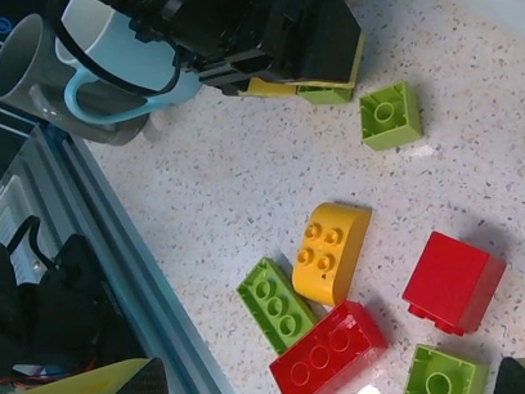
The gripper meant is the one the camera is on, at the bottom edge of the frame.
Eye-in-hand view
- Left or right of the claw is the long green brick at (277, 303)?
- For the long green brick at (277, 303), it's left.
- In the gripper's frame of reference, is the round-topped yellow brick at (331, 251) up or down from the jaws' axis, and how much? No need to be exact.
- You'd move 9 centimetres down.
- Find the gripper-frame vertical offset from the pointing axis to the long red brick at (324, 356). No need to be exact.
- The gripper should go 13 centimetres down.
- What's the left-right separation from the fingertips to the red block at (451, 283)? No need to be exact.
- Probably 6 centimetres to the right.
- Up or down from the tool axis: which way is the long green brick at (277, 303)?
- Move down.
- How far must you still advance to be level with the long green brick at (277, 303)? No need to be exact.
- 19 centimetres in the pointing direction.
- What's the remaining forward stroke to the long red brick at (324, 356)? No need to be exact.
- Something like 14 centimetres.
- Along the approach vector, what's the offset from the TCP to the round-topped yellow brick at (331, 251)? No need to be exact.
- 19 centimetres ahead.
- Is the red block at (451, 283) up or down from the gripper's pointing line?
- It's down.
